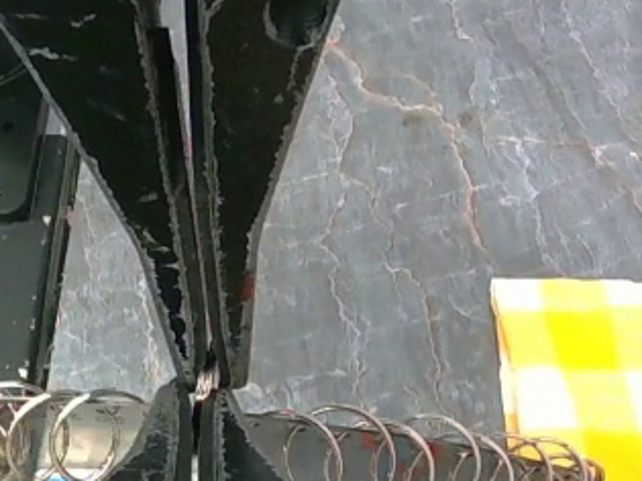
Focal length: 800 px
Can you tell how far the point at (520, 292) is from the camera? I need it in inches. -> 13.2 inches
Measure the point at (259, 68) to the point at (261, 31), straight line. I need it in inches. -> 0.2 inches
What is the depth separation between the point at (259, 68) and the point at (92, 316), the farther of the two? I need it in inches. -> 9.2 inches
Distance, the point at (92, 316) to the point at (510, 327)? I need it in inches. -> 6.8 inches
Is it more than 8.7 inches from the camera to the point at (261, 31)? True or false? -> False
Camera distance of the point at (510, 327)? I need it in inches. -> 12.9 inches
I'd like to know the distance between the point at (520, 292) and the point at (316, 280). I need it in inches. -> 3.3 inches
